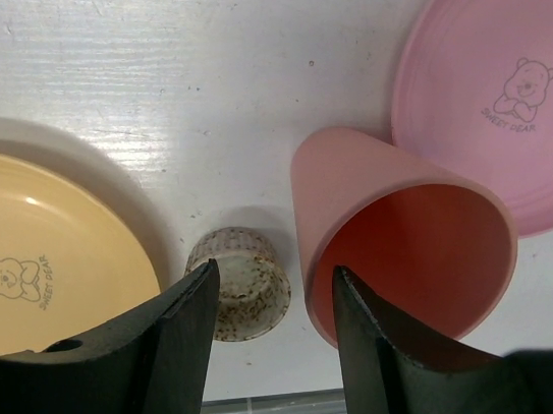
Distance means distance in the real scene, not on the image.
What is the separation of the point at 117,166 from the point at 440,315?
20.1cm

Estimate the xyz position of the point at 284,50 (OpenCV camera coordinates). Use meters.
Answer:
(0.005, -0.090, 0.234)

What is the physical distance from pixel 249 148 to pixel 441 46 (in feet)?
0.44

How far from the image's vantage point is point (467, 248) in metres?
0.17

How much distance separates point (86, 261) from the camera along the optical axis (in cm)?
26.9

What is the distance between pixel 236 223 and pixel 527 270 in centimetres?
25.0

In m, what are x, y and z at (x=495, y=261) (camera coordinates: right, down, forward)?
(0.092, 0.023, 0.162)

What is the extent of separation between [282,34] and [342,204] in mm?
138

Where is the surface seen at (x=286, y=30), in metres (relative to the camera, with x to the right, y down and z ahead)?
(0.006, -0.100, 0.229)

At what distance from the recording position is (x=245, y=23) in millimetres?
226

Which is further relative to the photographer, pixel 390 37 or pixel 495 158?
pixel 495 158

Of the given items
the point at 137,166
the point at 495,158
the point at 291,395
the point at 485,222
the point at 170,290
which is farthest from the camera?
the point at 291,395

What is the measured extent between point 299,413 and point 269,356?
8.1 centimetres

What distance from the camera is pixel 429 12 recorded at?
232 millimetres

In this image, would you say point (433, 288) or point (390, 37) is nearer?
point (433, 288)

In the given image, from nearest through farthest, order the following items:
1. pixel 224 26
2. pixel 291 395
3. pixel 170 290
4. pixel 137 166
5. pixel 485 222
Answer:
pixel 170 290, pixel 485 222, pixel 224 26, pixel 137 166, pixel 291 395

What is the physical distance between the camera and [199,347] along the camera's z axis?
11.9cm

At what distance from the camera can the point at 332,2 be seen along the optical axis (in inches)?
8.90

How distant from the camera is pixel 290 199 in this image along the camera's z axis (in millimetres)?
274

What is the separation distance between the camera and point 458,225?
0.17 m

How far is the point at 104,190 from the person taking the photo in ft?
0.84

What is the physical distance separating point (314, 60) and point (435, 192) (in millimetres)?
111
